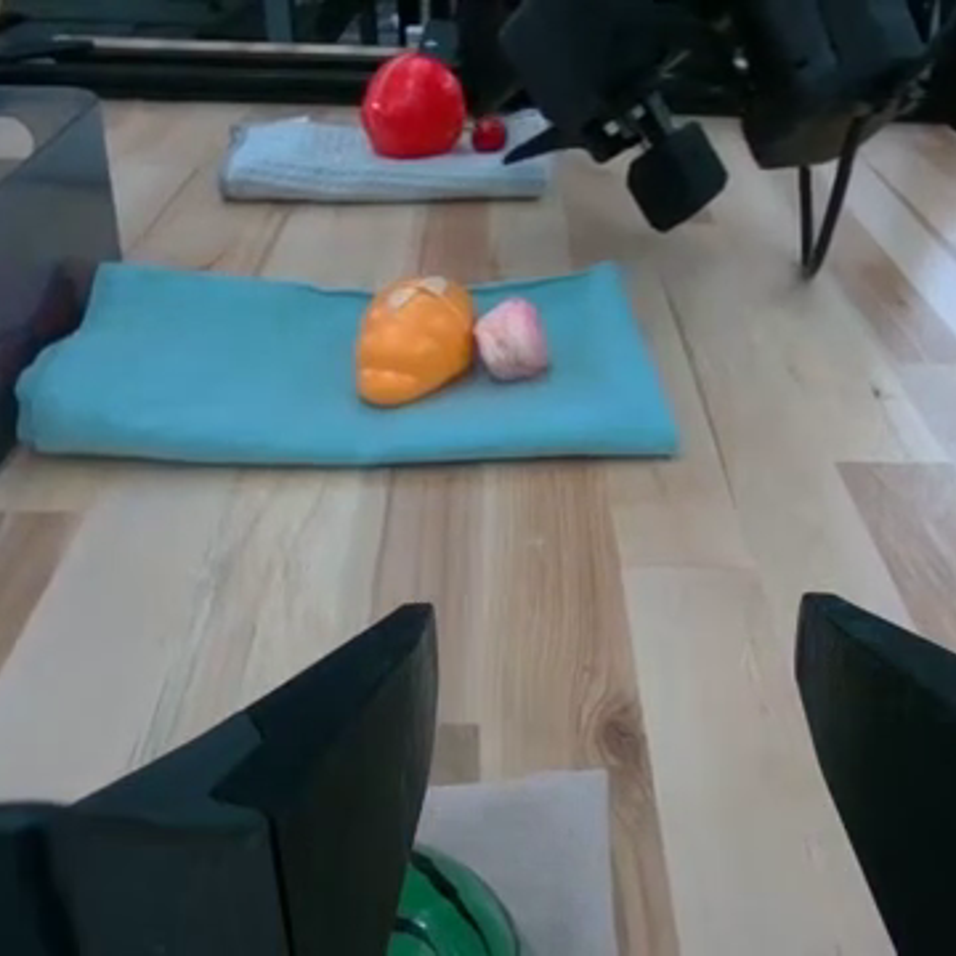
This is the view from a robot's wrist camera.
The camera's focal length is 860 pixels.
sideways and up-down end effector shift to the orange produce at pixel x=415, y=322: left 5.6 centimeters and up 0.3 centimeters
TCP to the orange produce at pixel x=415, y=322 along tool axis: 22.9 centimeters
